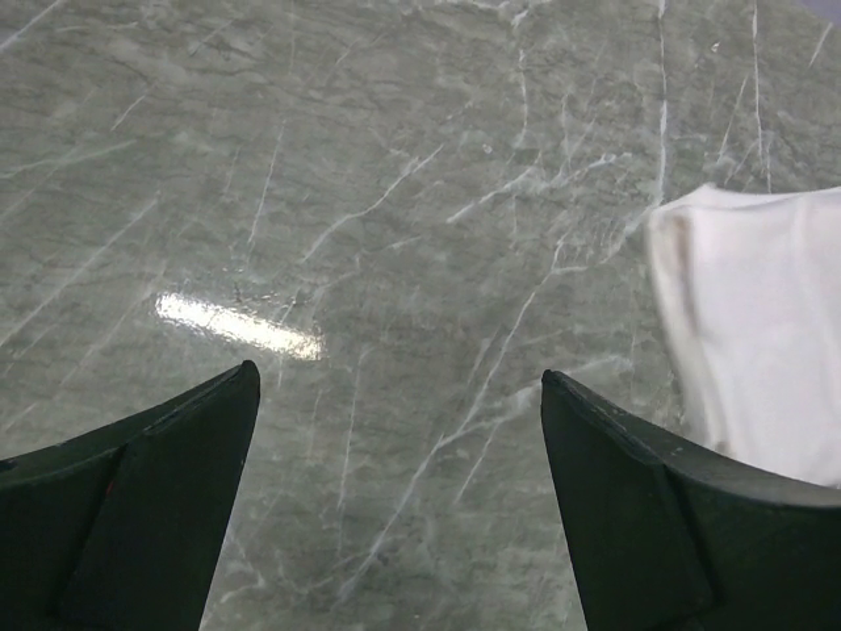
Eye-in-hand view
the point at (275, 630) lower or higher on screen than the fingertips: lower
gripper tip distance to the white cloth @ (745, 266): 38 cm
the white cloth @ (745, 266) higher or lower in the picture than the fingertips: higher
